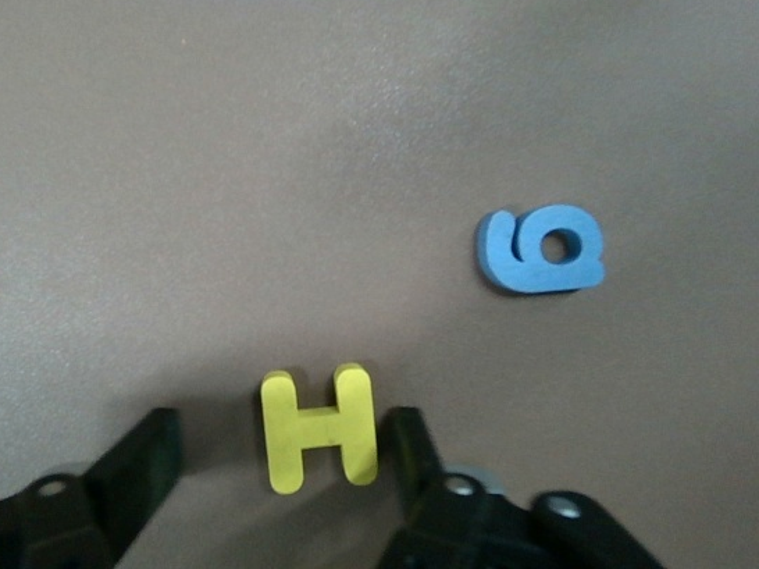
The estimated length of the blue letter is 34 mm.
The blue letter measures 23 mm across.
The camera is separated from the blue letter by 150 mm.
